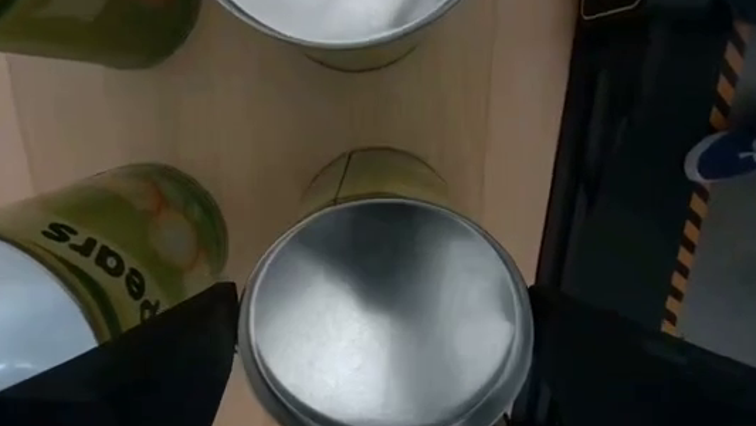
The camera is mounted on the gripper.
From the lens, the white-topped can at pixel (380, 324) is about 0.11 metres away.
